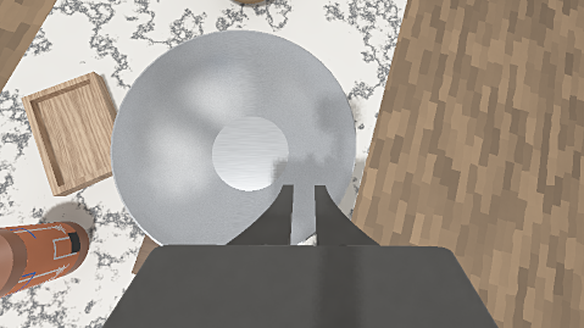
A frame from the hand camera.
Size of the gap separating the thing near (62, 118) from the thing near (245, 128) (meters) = 0.06 metres
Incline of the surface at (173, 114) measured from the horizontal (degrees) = 50°
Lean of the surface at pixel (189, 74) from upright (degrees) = 34°
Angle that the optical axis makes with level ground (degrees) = 83°
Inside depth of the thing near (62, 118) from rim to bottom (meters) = 0.01 metres
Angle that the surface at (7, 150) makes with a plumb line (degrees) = 90°
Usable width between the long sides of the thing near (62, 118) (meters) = 0.08 metres
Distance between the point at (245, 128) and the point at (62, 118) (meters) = 0.24 metres
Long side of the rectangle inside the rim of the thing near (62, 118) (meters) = 0.13 metres
